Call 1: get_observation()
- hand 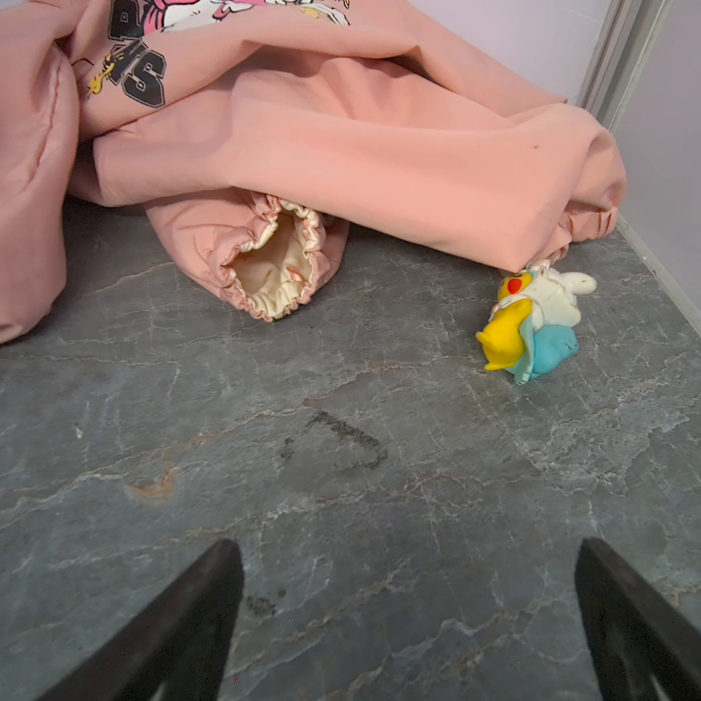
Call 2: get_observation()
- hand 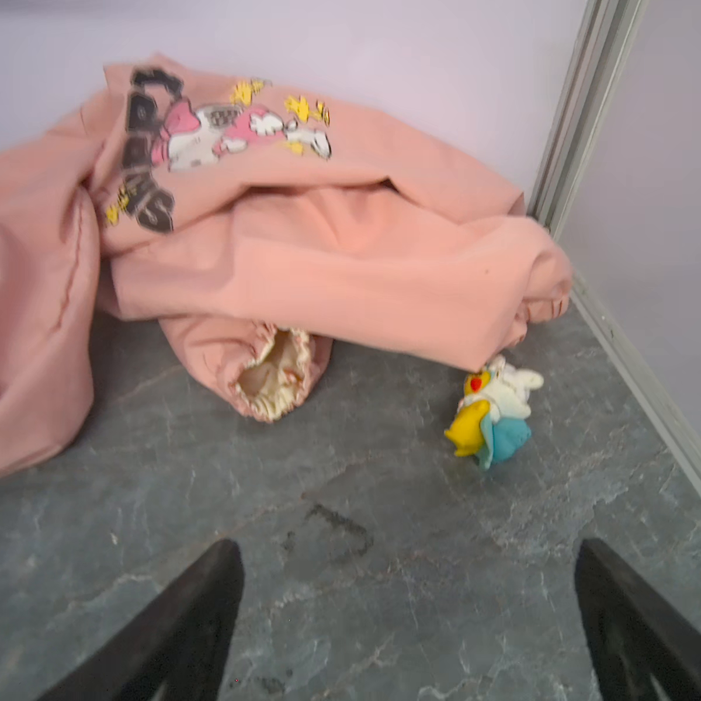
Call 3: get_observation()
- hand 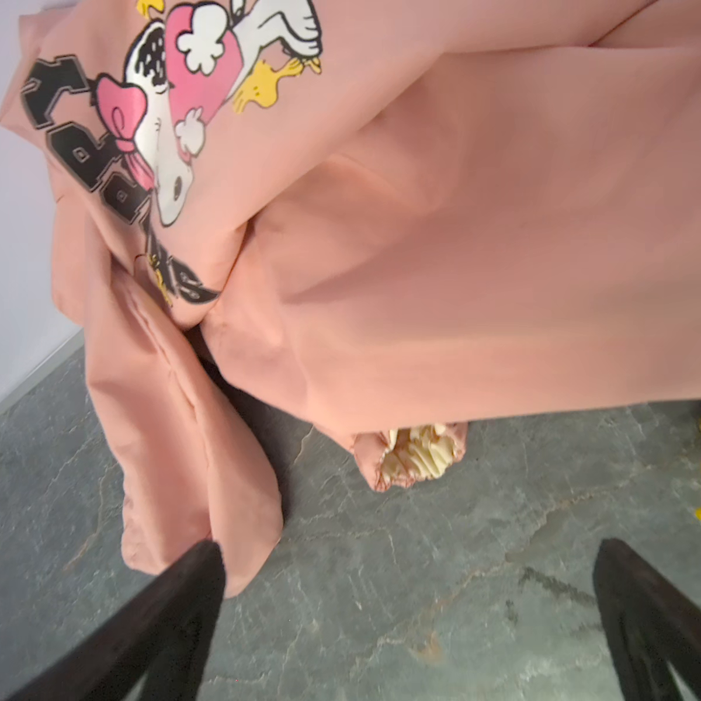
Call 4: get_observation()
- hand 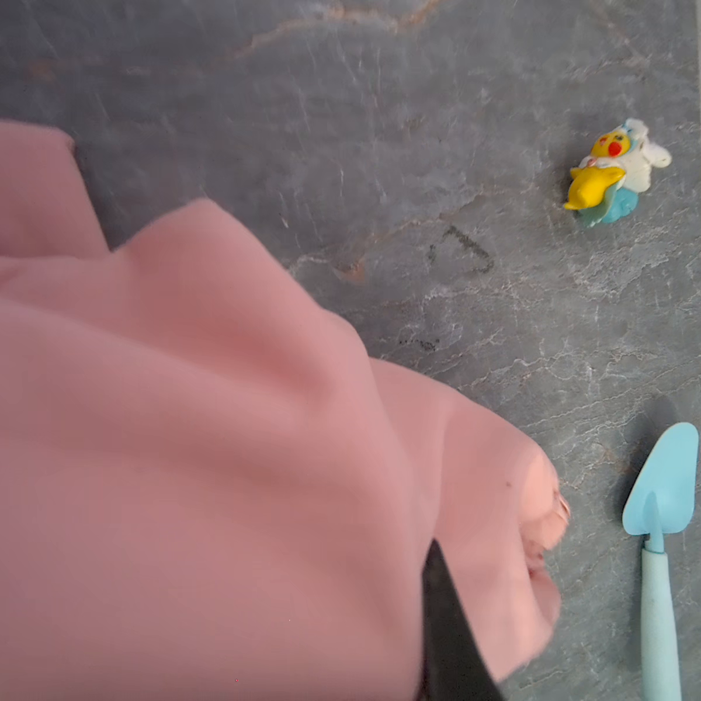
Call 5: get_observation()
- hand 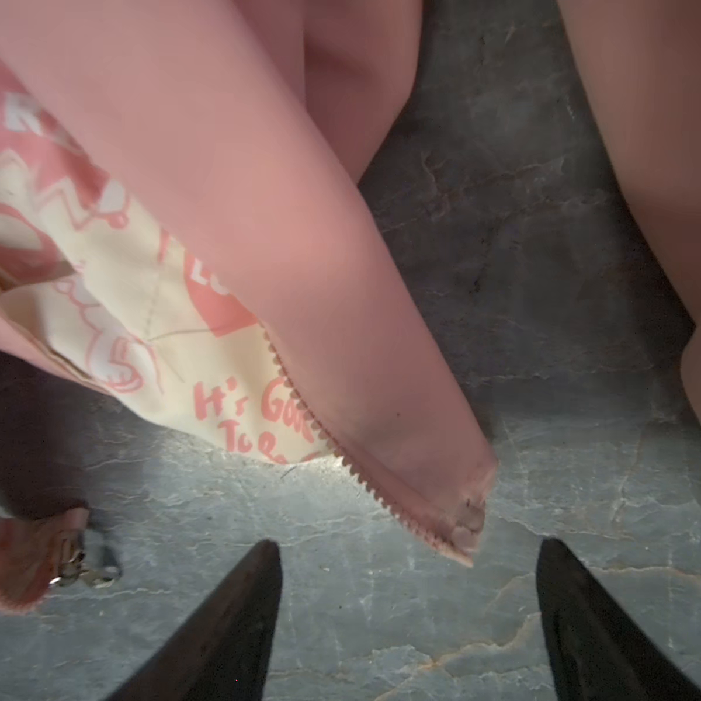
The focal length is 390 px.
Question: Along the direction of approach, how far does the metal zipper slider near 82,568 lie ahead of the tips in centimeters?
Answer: 4.4

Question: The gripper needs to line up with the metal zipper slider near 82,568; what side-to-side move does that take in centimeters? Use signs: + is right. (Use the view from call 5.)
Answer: -13.2

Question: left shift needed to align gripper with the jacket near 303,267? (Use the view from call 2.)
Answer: Yes.

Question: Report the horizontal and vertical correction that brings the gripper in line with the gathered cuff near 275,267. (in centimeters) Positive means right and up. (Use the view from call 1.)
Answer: -7.2, 2.1

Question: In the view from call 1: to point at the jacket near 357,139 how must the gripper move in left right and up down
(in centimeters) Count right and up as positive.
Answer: -2.4, 8.2

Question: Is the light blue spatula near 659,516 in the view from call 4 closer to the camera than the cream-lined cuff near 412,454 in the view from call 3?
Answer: No.

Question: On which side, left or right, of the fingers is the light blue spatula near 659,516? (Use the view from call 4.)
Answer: right

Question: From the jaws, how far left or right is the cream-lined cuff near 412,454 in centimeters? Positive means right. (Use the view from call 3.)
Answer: 0.4

